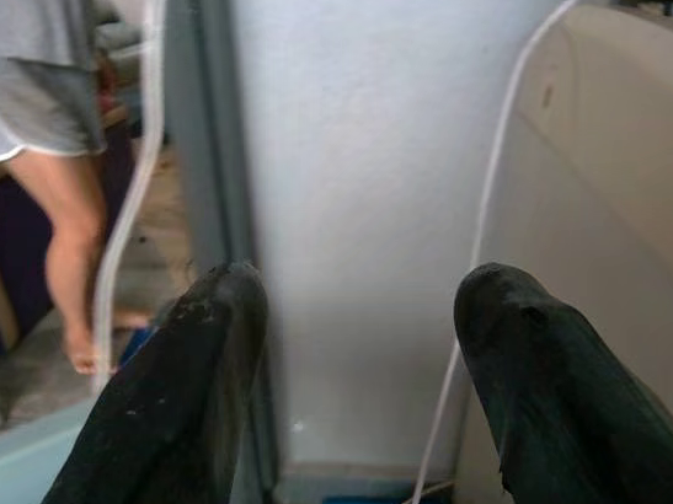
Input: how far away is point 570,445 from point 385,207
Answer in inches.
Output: 22.4
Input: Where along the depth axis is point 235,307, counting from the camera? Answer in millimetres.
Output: 77
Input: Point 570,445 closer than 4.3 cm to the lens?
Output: No
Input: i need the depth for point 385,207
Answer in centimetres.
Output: 62.5
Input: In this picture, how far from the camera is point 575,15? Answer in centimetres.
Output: 43.1
